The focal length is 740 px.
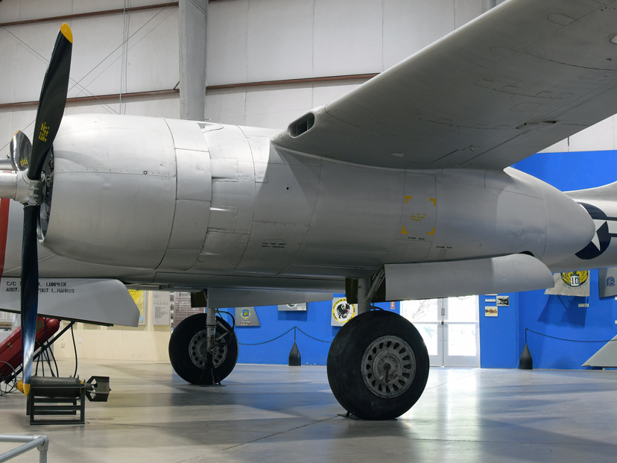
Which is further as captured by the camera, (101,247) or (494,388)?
(494,388)

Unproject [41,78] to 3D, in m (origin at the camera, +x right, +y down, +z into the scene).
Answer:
(-7.97, -4.58, 22.34)

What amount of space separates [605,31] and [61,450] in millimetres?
4722

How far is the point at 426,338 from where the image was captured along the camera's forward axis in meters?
18.3

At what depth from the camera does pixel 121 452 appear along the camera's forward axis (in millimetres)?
5325

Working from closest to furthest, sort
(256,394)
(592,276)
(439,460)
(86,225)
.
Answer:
(439,460) < (86,225) < (256,394) < (592,276)

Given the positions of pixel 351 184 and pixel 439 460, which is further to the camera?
pixel 351 184

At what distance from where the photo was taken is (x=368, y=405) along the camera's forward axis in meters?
6.82

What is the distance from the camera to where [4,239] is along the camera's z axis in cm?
799

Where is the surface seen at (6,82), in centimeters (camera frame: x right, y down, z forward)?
(-894, -443, 2220)

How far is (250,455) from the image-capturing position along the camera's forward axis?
204 inches

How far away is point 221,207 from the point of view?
246 inches

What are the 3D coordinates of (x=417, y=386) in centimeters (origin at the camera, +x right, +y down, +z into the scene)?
(104, 147, 699)

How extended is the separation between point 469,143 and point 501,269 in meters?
1.49

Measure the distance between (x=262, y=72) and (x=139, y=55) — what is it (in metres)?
3.70

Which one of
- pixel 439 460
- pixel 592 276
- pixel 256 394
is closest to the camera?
pixel 439 460

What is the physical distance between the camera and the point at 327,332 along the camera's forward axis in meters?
18.5

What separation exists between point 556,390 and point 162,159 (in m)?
7.28

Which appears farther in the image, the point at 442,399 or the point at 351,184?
the point at 442,399

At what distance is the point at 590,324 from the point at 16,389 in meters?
11.9

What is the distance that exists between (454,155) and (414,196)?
0.54m

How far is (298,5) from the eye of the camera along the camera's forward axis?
19.8m

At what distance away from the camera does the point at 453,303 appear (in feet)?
60.3
